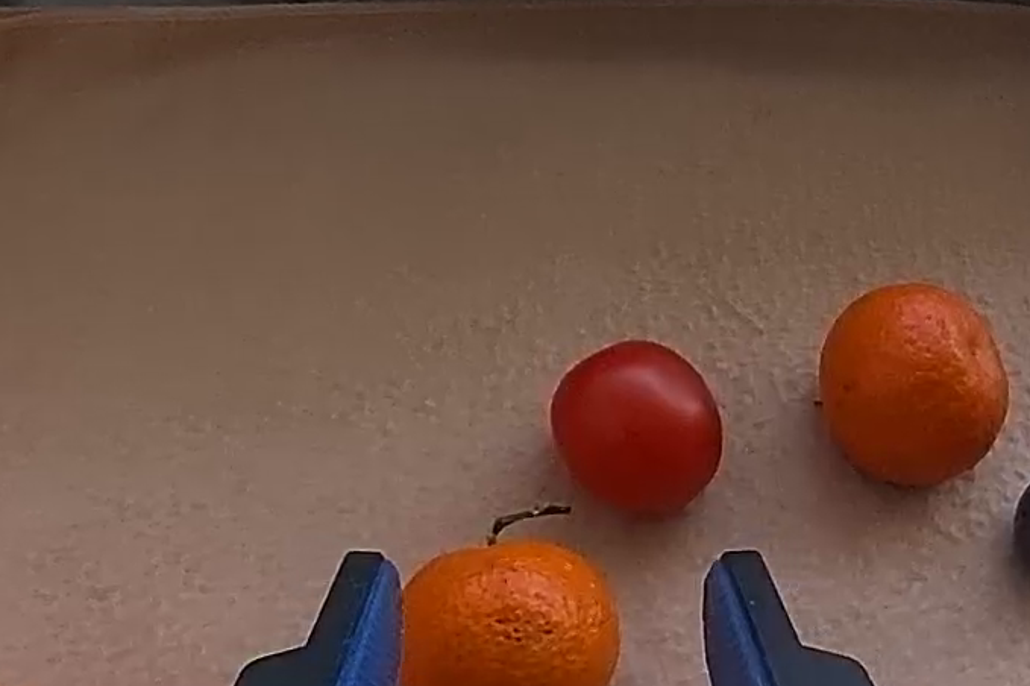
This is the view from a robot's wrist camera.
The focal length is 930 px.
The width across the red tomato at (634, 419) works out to 3.3cm.
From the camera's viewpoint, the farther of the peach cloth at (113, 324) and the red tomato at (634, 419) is the peach cloth.
